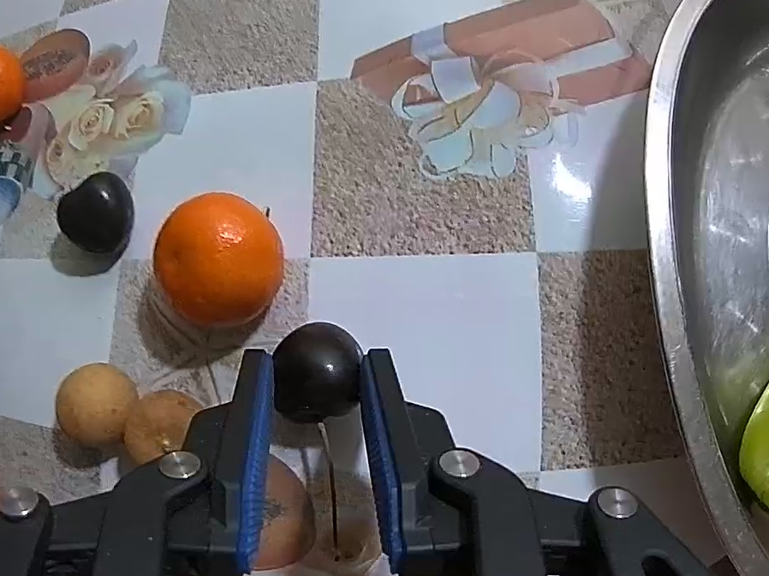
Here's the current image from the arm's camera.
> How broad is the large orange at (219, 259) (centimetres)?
3.6 cm
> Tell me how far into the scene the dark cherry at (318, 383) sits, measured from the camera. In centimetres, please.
12.0 cm
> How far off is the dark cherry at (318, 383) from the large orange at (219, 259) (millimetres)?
39 mm
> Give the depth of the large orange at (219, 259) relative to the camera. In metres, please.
0.130 m
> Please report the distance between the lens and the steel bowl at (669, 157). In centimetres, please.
10.9 cm
